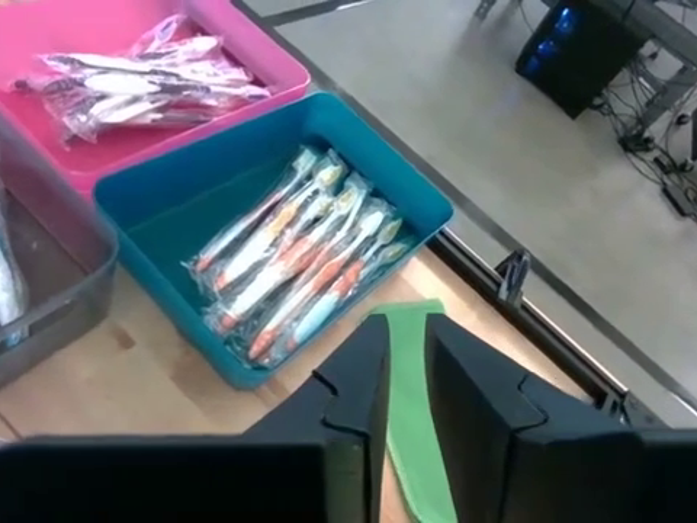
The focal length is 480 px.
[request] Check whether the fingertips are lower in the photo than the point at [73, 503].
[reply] No.
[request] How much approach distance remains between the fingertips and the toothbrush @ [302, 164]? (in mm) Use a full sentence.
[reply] The forward distance from the fingertips along the tool axis to the toothbrush @ [302, 164] is 387mm.
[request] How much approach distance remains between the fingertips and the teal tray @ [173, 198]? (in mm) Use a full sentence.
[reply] The forward distance from the fingertips along the tool axis to the teal tray @ [173, 198] is 301mm.
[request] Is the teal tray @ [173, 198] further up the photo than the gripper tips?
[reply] Yes.
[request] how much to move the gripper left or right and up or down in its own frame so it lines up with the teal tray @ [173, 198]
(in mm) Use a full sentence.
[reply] In the gripper frame, pointing the fingers straight at the teal tray @ [173, 198] calls for a shift of 183mm to the left and 40mm down.
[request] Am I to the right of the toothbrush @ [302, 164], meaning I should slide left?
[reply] yes
